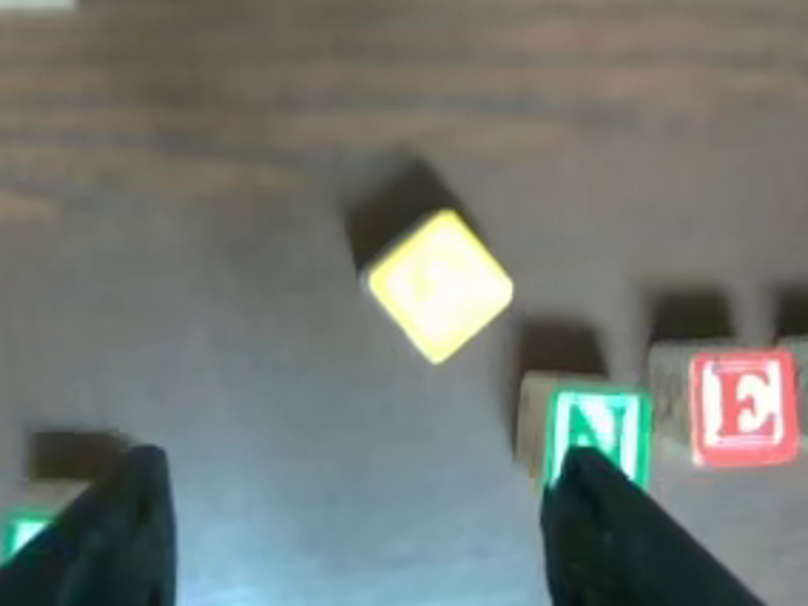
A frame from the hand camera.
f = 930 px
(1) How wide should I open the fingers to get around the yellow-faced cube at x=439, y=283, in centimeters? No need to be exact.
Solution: Approximately 3 cm.
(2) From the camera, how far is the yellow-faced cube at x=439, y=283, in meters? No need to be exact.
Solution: Approximately 0.25 m.
